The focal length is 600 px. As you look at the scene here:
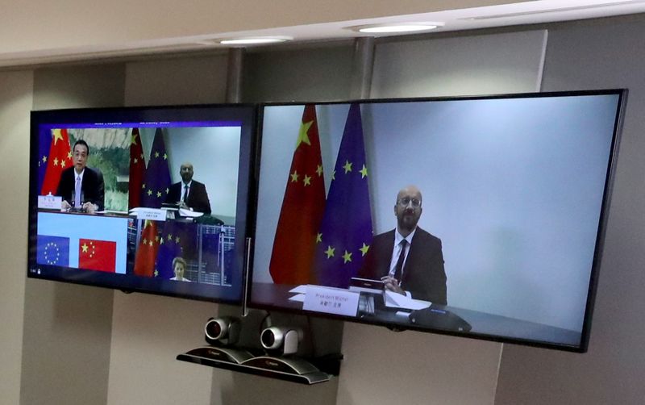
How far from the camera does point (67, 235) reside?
2.84 metres

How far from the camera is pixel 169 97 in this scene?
9.73 feet

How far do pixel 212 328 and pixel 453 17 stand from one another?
1.55 metres

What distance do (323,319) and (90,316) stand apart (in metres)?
1.41

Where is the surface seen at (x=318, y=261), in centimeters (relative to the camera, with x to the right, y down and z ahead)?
(-1, 22, 226)

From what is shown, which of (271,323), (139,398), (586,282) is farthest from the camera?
(139,398)

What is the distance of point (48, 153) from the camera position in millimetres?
2893

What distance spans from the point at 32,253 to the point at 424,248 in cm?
196

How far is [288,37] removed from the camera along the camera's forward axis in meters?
2.32

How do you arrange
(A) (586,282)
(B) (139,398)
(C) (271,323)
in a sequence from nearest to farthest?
(A) (586,282) → (C) (271,323) → (B) (139,398)

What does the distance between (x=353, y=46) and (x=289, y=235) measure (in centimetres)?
79

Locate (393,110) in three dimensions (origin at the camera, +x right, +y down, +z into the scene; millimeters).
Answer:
(251, -324, 2125)

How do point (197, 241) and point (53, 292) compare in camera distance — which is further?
point (53, 292)

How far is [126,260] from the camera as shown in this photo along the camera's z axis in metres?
2.70

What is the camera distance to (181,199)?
2.58 meters

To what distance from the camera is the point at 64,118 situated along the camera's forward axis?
2.85 metres

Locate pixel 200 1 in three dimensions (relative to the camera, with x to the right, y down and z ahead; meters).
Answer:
(-0.46, -0.75, 2.26)

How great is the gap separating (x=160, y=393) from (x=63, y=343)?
2.14 feet

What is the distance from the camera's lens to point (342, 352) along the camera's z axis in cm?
242

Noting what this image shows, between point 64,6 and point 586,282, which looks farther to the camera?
point 64,6

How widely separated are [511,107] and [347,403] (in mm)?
1317

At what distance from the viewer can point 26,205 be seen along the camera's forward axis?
324cm
